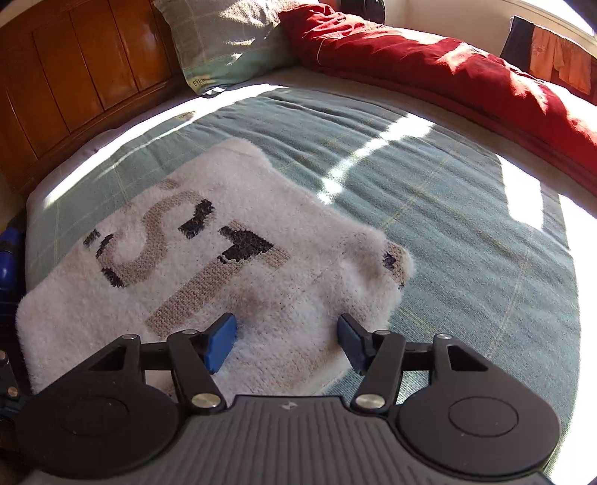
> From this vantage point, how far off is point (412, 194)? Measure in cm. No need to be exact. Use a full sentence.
Point (412, 194) appears at a camera distance of 31 cm.
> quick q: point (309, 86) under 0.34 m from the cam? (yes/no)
no
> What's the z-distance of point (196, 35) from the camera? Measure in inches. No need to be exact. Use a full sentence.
In camera coordinates, point (196, 35) has a depth of 23 in.
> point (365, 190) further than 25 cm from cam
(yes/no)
yes
